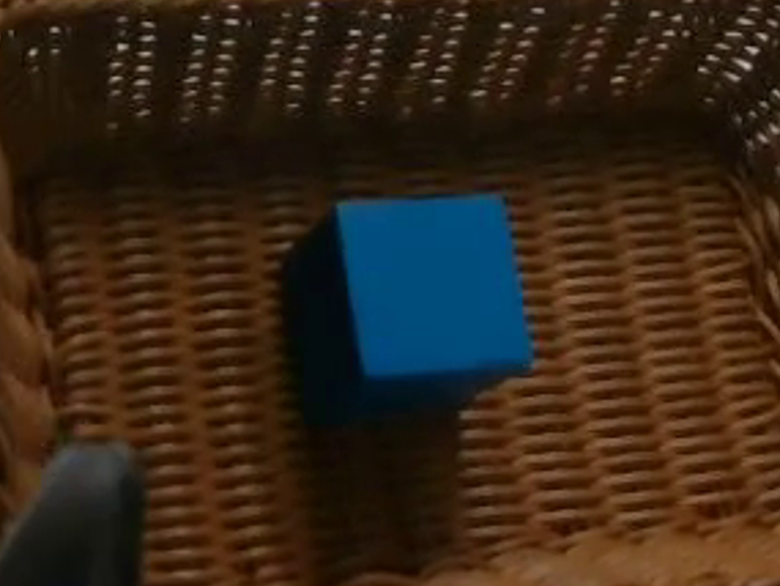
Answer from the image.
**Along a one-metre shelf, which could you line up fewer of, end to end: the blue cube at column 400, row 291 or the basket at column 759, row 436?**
The basket

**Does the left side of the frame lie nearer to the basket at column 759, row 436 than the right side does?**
No

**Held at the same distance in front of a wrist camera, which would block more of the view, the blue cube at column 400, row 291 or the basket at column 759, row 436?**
The basket

